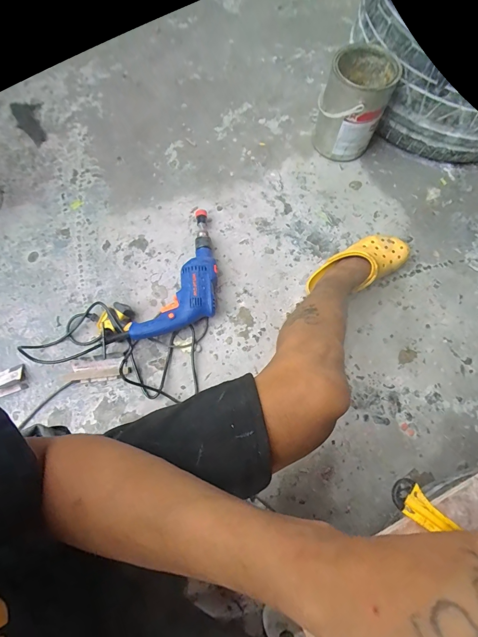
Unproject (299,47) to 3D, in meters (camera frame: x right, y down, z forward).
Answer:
(0.216, -0.963, 1.088)

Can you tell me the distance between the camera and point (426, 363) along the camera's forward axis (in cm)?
73.0

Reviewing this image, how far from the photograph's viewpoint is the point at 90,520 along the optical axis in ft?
0.689

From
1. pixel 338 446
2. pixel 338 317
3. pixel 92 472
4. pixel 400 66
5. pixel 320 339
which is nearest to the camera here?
pixel 92 472

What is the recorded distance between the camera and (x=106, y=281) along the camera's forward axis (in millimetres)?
781

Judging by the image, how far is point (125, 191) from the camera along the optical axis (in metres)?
0.853

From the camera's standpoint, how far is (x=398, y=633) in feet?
0.376

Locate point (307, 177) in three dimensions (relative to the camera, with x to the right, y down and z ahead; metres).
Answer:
(0.199, -0.413, 0.893)

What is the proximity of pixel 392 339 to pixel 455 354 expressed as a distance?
0.496 ft

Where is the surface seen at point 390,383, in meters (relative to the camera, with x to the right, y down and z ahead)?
(0.353, 0.151, 0.715)

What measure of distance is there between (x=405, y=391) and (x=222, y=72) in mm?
1147

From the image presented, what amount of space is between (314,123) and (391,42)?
0.249 metres

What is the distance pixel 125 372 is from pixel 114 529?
20.26 inches

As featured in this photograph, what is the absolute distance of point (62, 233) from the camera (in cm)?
80.8

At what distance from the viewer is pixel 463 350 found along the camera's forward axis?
73.5cm

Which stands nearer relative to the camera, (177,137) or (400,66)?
(400,66)

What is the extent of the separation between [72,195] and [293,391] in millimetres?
865

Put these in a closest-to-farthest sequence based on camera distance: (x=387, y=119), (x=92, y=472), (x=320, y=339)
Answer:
(x=92, y=472) < (x=320, y=339) < (x=387, y=119)

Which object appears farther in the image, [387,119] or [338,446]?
[387,119]

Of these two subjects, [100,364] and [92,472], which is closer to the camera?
[92,472]

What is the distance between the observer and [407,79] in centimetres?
75.4

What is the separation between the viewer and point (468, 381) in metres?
0.713

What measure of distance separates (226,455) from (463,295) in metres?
0.781
